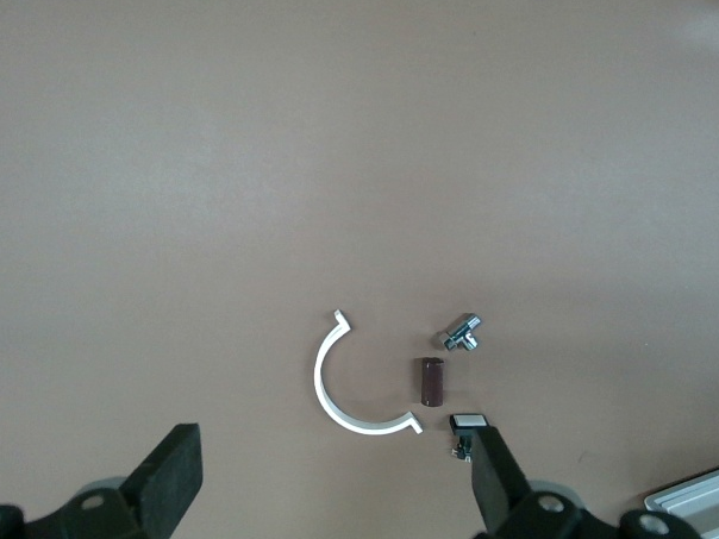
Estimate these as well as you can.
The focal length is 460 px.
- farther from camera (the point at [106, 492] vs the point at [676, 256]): The point at [676, 256]
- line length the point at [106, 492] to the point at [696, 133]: 76.2 cm
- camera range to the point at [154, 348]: 62.4 cm
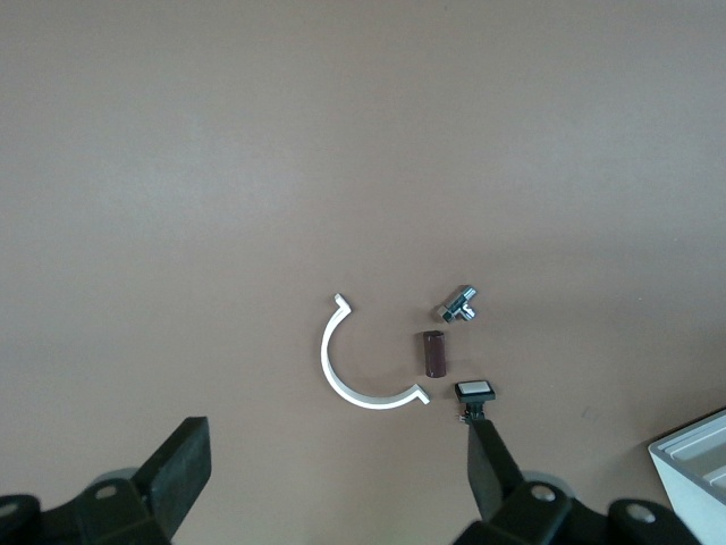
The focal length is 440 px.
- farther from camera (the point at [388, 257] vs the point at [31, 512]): The point at [388, 257]
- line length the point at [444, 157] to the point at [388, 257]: 15.5 cm
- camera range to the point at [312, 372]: 63.5 cm
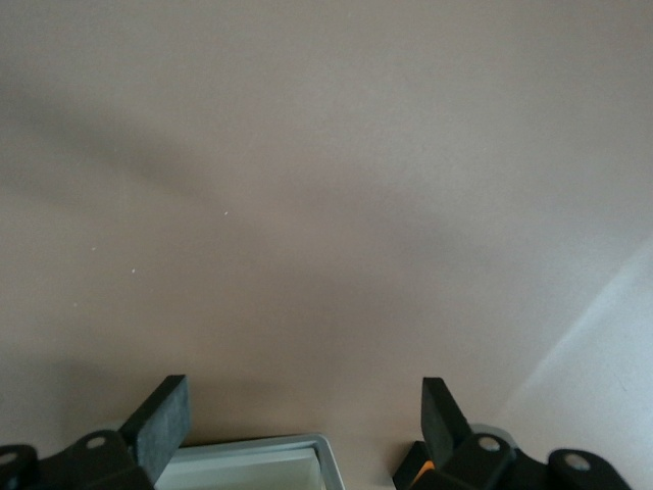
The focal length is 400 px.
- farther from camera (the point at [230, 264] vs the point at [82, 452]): The point at [230, 264]
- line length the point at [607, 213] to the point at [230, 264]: 42.3 cm
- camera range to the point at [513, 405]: 55.1 cm
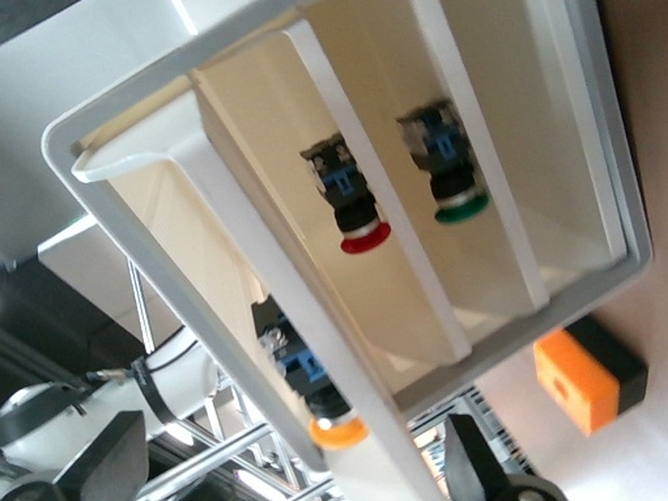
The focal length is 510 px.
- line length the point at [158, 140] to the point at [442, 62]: 16.9 cm
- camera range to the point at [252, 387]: 29.9 cm
